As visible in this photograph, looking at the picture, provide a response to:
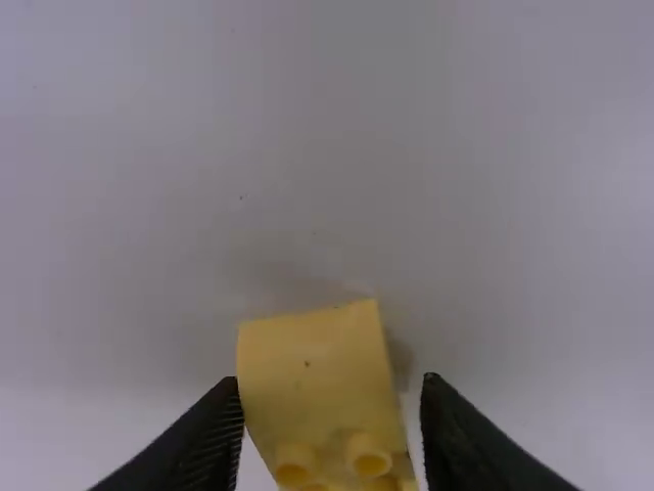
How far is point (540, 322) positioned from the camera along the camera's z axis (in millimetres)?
91

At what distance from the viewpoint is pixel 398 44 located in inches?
2.61

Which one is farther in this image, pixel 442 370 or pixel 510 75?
pixel 442 370

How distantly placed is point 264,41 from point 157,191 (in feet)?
0.116

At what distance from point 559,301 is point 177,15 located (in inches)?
3.70

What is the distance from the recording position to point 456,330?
9.3 centimetres

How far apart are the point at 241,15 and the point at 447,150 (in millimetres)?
42

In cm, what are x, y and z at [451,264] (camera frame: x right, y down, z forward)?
(2.6, 0.3, 8.5)

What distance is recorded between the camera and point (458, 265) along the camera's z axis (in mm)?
85

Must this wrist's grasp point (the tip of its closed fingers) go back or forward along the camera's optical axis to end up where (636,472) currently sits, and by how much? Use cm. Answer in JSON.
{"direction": "forward", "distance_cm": 1.9}

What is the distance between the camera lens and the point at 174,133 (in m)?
0.074

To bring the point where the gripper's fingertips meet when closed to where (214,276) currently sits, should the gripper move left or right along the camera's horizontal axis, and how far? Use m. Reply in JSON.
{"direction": "left", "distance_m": 0.026}

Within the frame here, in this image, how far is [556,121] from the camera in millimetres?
71

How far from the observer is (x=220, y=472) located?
0.078 m

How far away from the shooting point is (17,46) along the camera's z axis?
0.224 feet

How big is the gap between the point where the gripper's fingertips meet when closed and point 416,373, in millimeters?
22

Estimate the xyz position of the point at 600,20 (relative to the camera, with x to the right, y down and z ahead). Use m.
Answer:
(0.044, -0.037, 0.064)

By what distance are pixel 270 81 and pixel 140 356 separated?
2.91 inches

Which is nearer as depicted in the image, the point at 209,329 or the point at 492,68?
the point at 492,68

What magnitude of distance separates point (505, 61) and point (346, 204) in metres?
0.037

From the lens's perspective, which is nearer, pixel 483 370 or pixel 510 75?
pixel 510 75

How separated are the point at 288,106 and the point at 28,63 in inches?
1.81

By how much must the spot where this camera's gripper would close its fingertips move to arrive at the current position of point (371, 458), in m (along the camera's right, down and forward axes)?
(0.008, 0.008, -0.013)

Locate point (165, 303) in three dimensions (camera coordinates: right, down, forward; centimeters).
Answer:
(-3.8, 1.2, 9.2)

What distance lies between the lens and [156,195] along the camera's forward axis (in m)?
0.080
